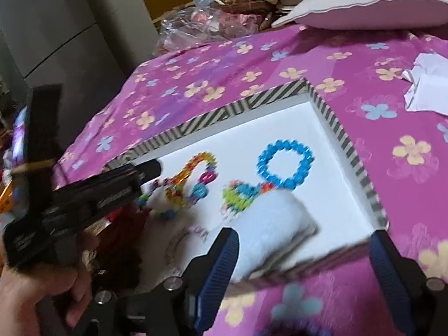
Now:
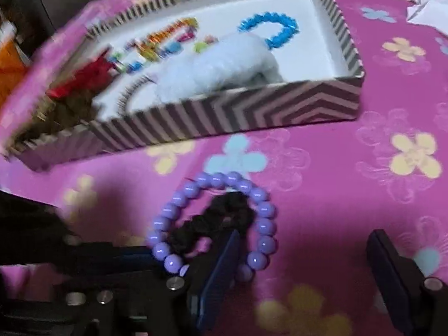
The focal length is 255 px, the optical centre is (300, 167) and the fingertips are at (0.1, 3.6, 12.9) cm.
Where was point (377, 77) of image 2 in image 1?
[395, 194]
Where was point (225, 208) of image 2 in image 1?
out of view
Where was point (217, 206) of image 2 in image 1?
out of view
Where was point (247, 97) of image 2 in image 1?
[298, 267]
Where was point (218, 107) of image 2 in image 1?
[274, 276]
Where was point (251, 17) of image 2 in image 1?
[266, 149]
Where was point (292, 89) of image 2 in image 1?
[334, 253]
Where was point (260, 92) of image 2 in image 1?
[308, 262]
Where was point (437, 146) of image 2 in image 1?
out of view
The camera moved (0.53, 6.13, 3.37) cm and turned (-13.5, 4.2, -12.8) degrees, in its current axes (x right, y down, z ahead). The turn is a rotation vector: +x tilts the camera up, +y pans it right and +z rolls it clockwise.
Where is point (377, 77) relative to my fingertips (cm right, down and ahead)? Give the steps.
Same point in image 1: (395, 194)
Lens distortion: too large to triangulate
Depth ~ 18.6 cm
Right of the camera ~ 6.0 cm
Down from the camera ~ -7.1 cm
Offset = (right, down, depth) - fingertips = (6.0, -7.1, 18.6) - (0.1, 3.6, 12.9) = (5.9, -10.7, 5.7) cm
Is that point where the fingertips would close? no
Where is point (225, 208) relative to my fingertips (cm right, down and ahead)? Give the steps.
Same point in image 1: out of view, so can't triangulate
Depth ~ 12.8 cm
Right of the camera = (x - centre x) * depth / focal length = (225 - 300) * 12.8 / 255 = -3.8 cm
Down from the camera = (y - centre y) * depth / focal length = (208 - 167) * 12.8 / 255 = 2.1 cm
Offset = (right, down, depth) - fingertips = (-3.8, 2.1, 12.8) - (0.1, 3.6, 12.9) = (-3.9, -1.5, -0.1) cm
Is that point where the fingertips would close? maybe
